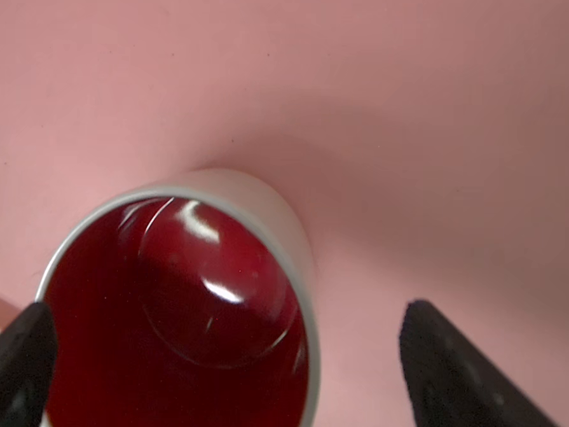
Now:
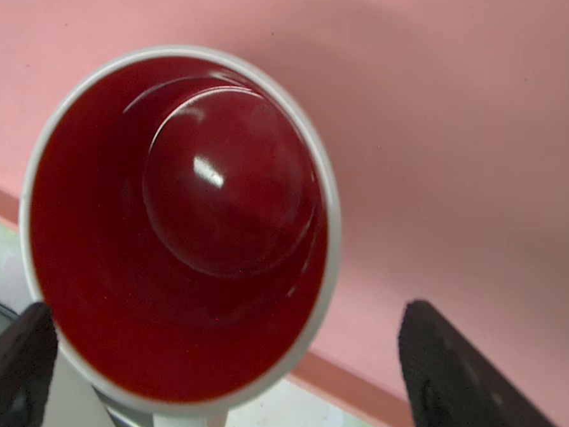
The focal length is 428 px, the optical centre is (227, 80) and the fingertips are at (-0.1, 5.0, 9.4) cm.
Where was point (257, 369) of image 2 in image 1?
out of view
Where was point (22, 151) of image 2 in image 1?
out of view
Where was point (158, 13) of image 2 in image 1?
[128, 118]
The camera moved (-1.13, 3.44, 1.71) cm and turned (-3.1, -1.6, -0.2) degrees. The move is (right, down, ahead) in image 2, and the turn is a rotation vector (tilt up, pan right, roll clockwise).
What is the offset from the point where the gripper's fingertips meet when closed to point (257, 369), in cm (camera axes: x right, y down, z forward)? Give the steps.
Match in image 1: out of view, so can't triangulate
Depth by eye ≈ 10.1 cm
Right of the camera ≈ 0.7 cm
Down from the camera ≈ 6.3 cm
Offset = (right, down, depth) − fingertips = (0.7, 6.3, 10.1) − (-0.1, 5.0, 9.4) = (0.8, 1.3, 0.7) cm
Would closing now pinch that exact spot? maybe
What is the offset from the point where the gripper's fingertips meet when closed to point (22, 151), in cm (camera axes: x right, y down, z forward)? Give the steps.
Match in image 1: out of view, so can't triangulate
Depth by eye ≈ 20.7 cm
Right of the camera ≈ -9.9 cm
Down from the camera ≈ 3.2 cm
Offset = (right, down, depth) − fingertips = (-9.9, 3.2, 20.7) − (-0.1, 5.0, 9.4) = (-9.8, -1.8, 11.3) cm
Would closing now pinch that exact spot? no
